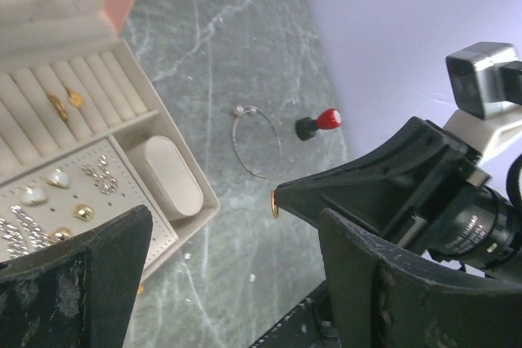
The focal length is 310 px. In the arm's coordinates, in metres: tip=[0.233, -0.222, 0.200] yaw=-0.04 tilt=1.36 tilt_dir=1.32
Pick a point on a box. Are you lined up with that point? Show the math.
Box: pixel (30, 57)
Spot straight below the gripper: (85, 251)
Gap right in the image ≈ -0.085 m
Gap up in the image ≈ 0.111 m
Image right, in the arm's axes = (cos(yaw), sin(yaw)) = (cos(-0.04), sin(-0.04)) = (0.999, -0.040)
Image up, in the arm's axes = (-sin(yaw), cos(yaw)) = (0.040, 0.999)
Move = gap right * image right + gap up * image up = -0.085 * (0.999, -0.040) + 0.111 * (0.040, 0.999) = (-0.080, 0.114) m
New position = tip + move = (0.233, -0.222) + (-0.080, 0.114) = (0.153, -0.108) m
Length of the move = sqrt((-0.080)^2 + 0.114^2) = 0.139 m
Lined up (within 0.02 m)? 0.139 >= 0.02, so no
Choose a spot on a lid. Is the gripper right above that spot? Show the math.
Lid: pixel (180, 188)
Spot straight below the gripper: (85, 251)
Gap right in the image ≈ 0.036 m
Gap up in the image ≈ 0.047 m
Image right, in the arm's axes = (cos(yaw), sin(yaw)) = (cos(-0.04), sin(-0.04)) = (0.999, -0.040)
Image up, in the arm's axes = (-sin(yaw), cos(yaw)) = (0.040, 0.999)
Move = gap right * image right + gap up * image up = 0.036 * (0.999, -0.040) + 0.047 * (0.040, 0.999) = (0.038, 0.046) m
New position = tip + move = (0.233, -0.222) + (0.038, 0.046) = (0.271, -0.176) m
Length of the move = sqrt(0.038^2 + 0.046^2) = 0.060 m
Lined up (within 0.02 m)? 0.060 >= 0.02, so no
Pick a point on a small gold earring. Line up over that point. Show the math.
Small gold earring: pixel (54, 99)
Spot straight below the gripper: (85, 251)
Gap right in the image ≈ -0.065 m
Gap up in the image ≈ 0.089 m
Image right, in the arm's axes = (cos(yaw), sin(yaw)) = (cos(-0.04), sin(-0.04)) = (0.999, -0.040)
Image up, in the arm's axes = (-sin(yaw), cos(yaw)) = (0.040, 0.999)
Move = gap right * image right + gap up * image up = -0.065 * (0.999, -0.040) + 0.089 * (0.040, 0.999) = (-0.061, 0.092) m
New position = tip + move = (0.233, -0.222) + (-0.061, 0.092) = (0.172, -0.130) m
Length of the move = sqrt((-0.061)^2 + 0.092^2) = 0.110 m
Lined up already (within 0.02 m)? 0.110 >= 0.02, so no
